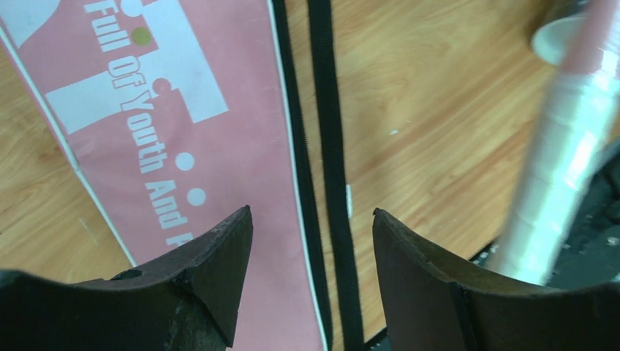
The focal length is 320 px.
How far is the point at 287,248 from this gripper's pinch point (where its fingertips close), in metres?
0.084

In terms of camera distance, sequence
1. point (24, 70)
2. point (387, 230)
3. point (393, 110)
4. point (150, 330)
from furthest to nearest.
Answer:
point (393, 110) > point (24, 70) > point (387, 230) > point (150, 330)

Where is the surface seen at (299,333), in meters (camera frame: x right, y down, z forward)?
(-0.012, 0.115, 0.232)

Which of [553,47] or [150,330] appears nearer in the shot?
[150,330]

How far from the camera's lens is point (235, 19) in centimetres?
20.6

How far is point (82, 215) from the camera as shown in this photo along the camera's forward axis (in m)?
0.225

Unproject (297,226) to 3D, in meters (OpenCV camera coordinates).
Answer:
(-0.013, 0.034, 0.226)

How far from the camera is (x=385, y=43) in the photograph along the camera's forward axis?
25.6cm

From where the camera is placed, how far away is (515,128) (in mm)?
286

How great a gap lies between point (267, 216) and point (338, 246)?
0.245 feet

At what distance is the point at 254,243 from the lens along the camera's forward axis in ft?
0.709

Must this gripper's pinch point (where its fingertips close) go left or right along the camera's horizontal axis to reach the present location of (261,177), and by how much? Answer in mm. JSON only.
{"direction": "left", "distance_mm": 35}

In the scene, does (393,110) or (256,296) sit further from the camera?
(393,110)

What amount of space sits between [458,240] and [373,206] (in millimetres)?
88

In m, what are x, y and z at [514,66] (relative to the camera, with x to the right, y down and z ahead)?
(0.178, -0.101, 0.281)

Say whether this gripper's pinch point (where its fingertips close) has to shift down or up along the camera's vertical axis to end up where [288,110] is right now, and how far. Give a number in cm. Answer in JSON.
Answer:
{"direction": "up", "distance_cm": 6.7}

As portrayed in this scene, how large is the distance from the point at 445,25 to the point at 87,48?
0.268m

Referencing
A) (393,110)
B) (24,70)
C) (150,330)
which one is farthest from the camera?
(393,110)

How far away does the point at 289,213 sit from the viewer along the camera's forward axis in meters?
0.223

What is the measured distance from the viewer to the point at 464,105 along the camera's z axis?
0.901 ft

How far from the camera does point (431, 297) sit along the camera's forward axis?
77mm

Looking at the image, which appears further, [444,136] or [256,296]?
[444,136]

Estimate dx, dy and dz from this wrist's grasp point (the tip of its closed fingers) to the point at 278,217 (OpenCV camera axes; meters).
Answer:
(-0.025, 0.010, 0.071)

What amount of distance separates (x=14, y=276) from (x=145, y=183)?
0.187 meters

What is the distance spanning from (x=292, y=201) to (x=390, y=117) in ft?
0.362

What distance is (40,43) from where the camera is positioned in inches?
7.64

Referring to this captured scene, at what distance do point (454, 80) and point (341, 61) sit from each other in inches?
3.97
